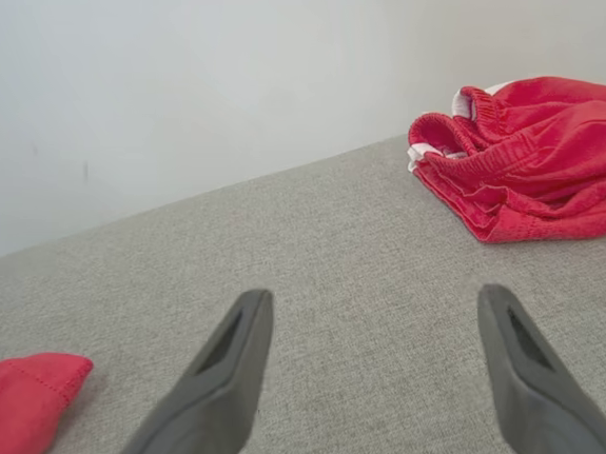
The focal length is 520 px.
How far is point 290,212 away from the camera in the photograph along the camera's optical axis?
0.351 meters

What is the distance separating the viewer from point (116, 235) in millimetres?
404

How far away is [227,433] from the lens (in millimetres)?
83

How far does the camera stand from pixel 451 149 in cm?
33.2

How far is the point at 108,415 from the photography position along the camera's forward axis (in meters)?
0.225

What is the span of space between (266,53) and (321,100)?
71 mm

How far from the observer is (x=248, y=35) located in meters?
0.548

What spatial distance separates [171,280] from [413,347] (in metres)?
0.156

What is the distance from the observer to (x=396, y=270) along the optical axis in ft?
0.846

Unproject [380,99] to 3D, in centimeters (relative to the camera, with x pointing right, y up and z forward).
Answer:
(8.6, 13.9, 57.9)

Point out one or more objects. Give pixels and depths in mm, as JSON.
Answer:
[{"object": "red garment", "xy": [593, 155], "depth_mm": 244}]

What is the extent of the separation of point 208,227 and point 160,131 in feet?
0.800

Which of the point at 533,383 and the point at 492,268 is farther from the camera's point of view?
the point at 492,268

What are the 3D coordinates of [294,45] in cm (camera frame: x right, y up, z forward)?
(-0.6, 18.1, 55.4)

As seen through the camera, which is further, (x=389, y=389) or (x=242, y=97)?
(x=242, y=97)

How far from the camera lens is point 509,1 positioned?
548mm

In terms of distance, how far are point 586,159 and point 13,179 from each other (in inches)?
21.65

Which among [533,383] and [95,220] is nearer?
[533,383]
